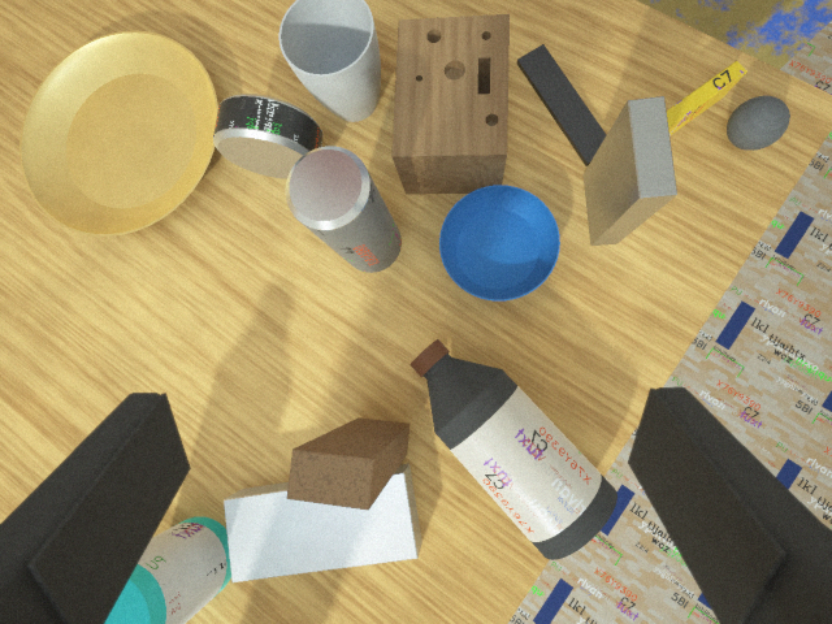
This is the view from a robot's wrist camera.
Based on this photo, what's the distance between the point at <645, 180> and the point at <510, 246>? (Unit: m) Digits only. 0.13
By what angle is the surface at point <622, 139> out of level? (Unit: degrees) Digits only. 90
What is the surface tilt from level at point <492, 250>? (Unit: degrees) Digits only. 0
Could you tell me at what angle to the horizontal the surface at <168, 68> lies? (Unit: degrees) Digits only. 24
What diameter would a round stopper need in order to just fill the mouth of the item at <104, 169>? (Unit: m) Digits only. 0.20
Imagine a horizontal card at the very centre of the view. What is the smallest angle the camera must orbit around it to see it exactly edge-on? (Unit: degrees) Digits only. 80
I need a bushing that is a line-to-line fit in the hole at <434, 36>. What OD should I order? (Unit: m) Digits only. 0.01
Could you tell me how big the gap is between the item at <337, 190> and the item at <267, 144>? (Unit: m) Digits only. 0.05
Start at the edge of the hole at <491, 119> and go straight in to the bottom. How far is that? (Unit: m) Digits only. 0.01
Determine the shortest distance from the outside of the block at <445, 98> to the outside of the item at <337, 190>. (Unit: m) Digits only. 0.03
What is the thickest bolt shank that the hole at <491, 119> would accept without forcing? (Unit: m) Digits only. 0.01
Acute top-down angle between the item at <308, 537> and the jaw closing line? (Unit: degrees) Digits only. 9
